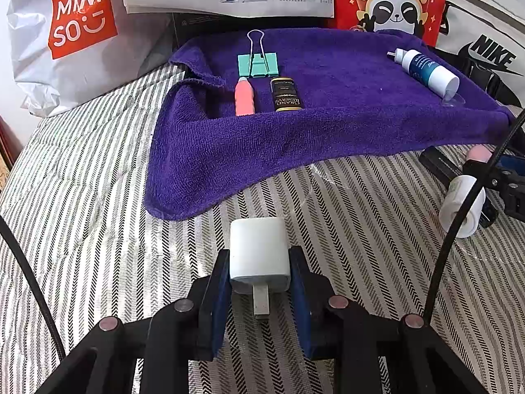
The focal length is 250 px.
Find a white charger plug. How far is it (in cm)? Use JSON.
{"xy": [259, 260], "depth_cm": 10.2}
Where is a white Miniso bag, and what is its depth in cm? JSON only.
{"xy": [76, 43], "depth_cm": 18.4}
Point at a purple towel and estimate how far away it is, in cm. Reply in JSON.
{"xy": [218, 141], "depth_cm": 14.1}
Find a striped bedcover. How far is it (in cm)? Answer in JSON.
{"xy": [363, 215], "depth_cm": 14.1}
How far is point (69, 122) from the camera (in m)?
0.23
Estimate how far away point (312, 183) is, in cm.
15.8
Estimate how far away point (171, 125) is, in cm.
14.6
